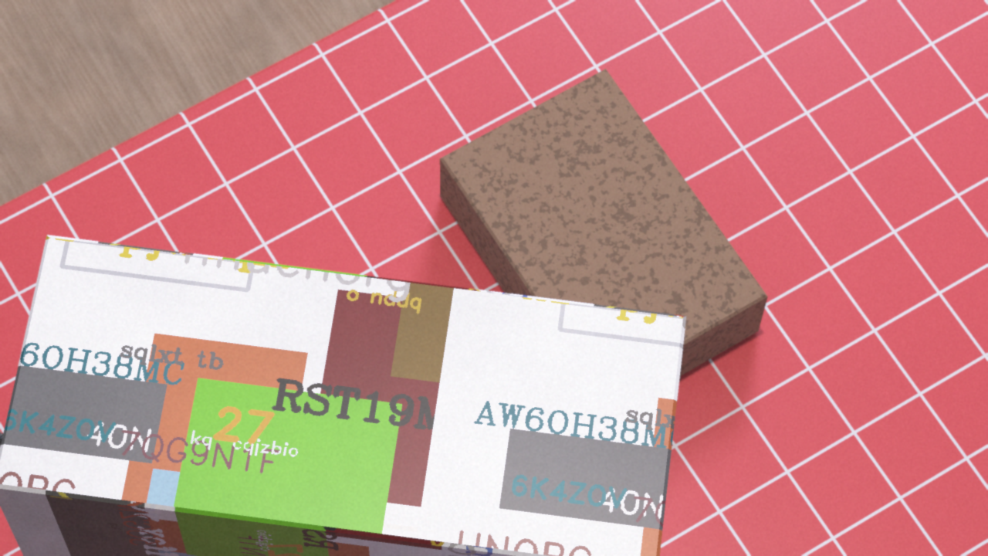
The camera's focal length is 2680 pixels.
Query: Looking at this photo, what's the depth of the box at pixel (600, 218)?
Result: The box at pixel (600, 218) sits about 0.83 m away.
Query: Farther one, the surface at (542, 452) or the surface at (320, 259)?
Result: The surface at (320, 259) is the farther one.
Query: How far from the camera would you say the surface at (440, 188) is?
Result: Close to 0.85 m.
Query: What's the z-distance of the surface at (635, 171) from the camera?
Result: Roughly 0.83 m.
